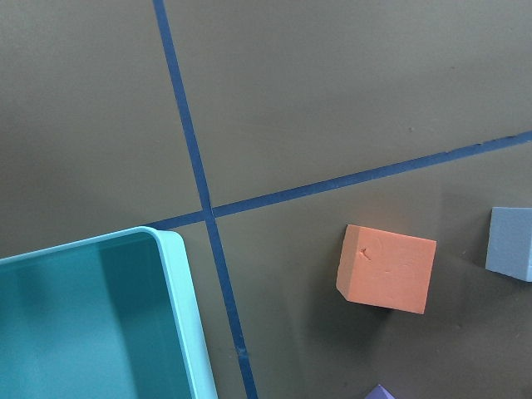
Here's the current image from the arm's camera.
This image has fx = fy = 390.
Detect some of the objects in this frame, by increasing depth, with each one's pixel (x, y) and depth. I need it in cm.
orange cube: [376, 268], 30.8 cm
light blue cube: [509, 248], 33.4 cm
teal plastic bin: [115, 315], 36.3 cm

